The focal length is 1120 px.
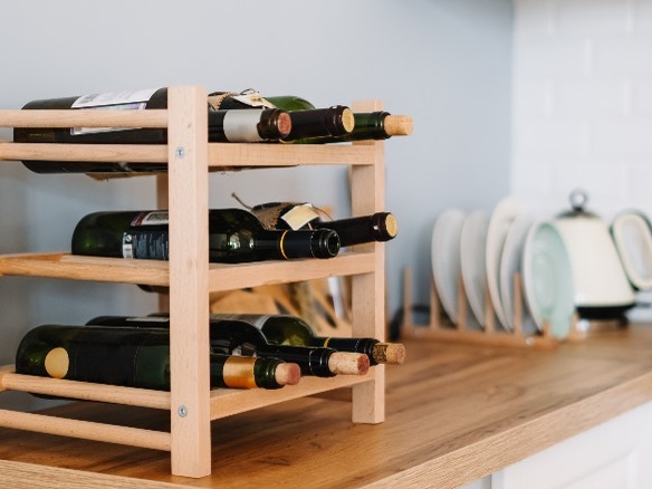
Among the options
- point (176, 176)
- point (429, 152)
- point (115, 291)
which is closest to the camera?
point (176, 176)

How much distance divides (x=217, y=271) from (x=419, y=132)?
114 centimetres

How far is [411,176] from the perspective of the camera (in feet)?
6.87

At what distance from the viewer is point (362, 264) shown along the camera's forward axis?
4.14ft

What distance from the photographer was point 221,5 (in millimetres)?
1628

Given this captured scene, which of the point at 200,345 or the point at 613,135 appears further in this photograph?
the point at 613,135

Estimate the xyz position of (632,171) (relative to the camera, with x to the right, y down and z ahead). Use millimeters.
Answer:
(645, -154, 2337)

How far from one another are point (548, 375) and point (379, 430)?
47cm

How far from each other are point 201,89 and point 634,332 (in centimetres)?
137

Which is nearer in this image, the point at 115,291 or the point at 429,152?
the point at 115,291

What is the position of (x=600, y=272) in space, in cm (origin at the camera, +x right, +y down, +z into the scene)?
(53, 6, 217)

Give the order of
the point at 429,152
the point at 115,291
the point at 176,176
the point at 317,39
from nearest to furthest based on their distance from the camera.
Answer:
the point at 176,176 → the point at 115,291 → the point at 317,39 → the point at 429,152

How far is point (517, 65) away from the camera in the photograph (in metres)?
2.47

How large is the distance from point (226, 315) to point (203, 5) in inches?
21.2

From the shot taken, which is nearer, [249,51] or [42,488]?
[42,488]

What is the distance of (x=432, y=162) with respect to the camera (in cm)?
217

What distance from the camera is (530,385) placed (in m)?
1.57

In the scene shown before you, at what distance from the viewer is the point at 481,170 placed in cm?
235

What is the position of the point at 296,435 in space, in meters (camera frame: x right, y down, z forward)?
(-0.03, 0.21, 1.24)

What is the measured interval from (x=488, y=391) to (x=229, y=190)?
18.5 inches

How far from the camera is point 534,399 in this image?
4.81ft

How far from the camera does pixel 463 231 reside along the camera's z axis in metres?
1.97

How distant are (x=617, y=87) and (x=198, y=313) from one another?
1.58 metres
